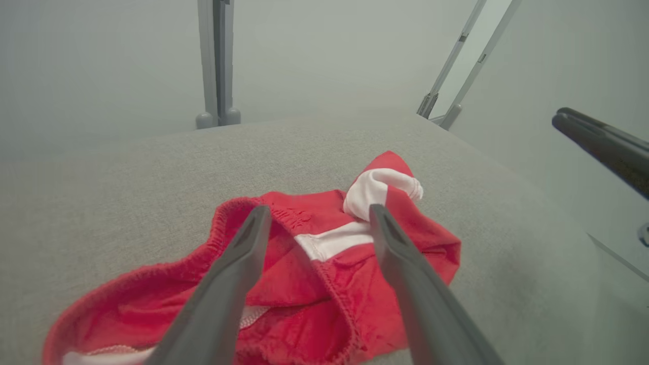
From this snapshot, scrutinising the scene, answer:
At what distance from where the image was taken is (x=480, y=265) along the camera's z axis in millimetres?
276

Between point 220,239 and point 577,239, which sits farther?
point 577,239

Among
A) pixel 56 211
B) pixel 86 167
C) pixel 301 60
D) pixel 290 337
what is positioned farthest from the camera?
pixel 301 60

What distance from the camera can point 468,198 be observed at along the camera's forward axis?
1.212 feet

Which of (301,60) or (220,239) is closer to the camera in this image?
(220,239)

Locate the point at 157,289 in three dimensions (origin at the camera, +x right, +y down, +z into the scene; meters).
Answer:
(-0.108, 0.061, 0.157)

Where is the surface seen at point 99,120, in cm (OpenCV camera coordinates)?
(-44.7, -14.6, 47.3)

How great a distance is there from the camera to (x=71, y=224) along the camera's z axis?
19.6 centimetres

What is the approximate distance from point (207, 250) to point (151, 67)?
500mm

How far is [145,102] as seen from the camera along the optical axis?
1.661ft

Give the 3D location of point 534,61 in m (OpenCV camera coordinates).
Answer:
(0.754, -0.478, 0.855)

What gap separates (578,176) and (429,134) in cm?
68.7

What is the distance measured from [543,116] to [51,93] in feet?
4.41

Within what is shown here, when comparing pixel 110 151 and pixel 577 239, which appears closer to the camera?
pixel 110 151

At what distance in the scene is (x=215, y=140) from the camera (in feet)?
1.10

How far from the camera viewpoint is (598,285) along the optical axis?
305 mm

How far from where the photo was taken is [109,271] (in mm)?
176

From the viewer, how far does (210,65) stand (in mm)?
550

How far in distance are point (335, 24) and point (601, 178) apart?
958 millimetres

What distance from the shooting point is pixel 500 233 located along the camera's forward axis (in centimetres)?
32.6

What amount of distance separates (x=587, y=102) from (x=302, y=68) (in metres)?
0.91

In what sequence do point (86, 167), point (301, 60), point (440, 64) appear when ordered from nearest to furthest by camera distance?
point (86, 167), point (301, 60), point (440, 64)

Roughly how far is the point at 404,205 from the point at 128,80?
565mm
